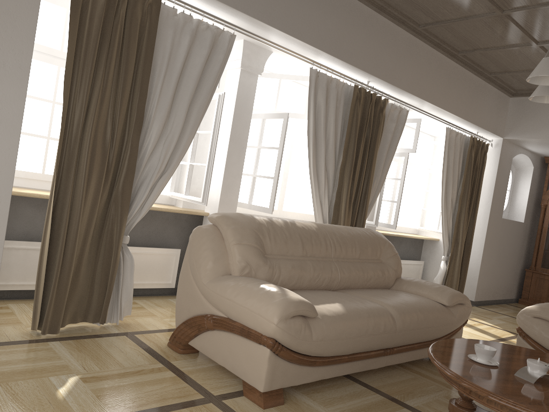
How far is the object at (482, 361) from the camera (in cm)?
243.4
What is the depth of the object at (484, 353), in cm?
243.8
